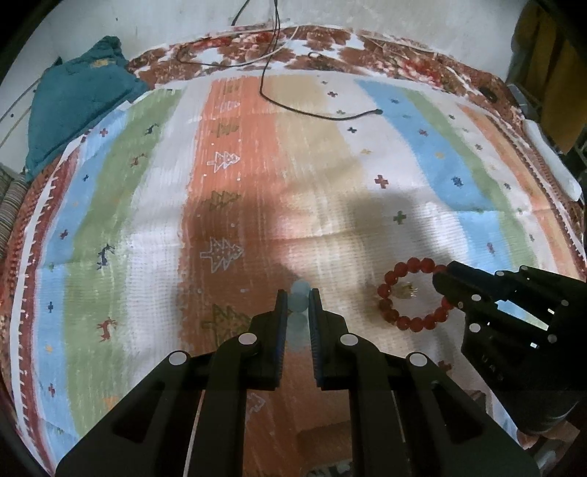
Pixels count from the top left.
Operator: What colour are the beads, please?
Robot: Dark red.
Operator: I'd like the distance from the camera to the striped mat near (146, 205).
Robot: approx. 8.6 inches
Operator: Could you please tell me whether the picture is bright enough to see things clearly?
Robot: Yes, it's bright and clear.
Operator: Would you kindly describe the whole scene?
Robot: A cloth with wide pastel stripes and small printed shapes is spread out over a surface, with a string of round beads lying on it. Black gripper parts reach in from the bottom and right edges, and a dark cable hangs in from the top. A bundle of teal fabric sits in the upper left.
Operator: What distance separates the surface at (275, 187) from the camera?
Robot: approx. 9.6 inches
